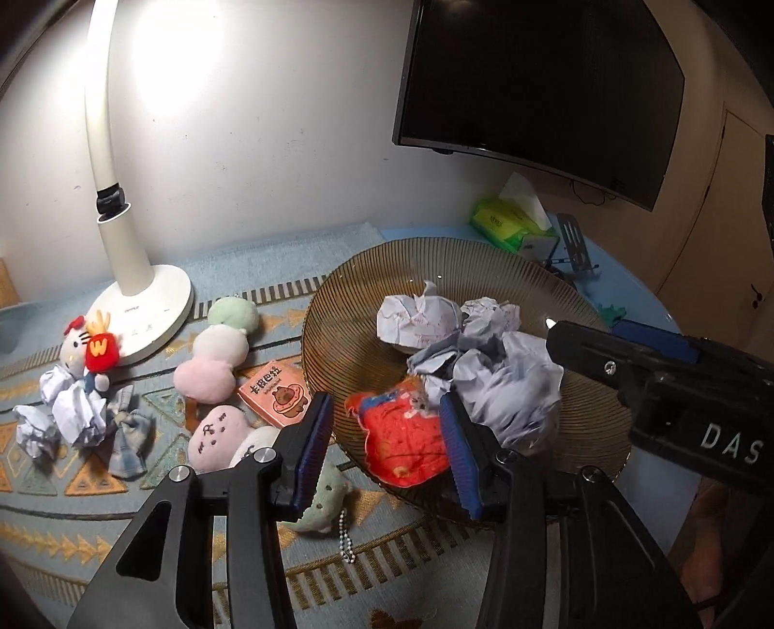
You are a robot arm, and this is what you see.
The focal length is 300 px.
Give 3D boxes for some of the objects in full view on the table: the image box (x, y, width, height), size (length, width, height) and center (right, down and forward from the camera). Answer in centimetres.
1. plush ball toy: [173, 324, 76, 80], [6.3, 5.4, 2.9], [-13.9, 4.3, 20.7] cm
2. plush ball toy: [208, 296, 52, 38], [4.6, 2.8, 3.0], [-13.7, 0.6, 24.7] cm

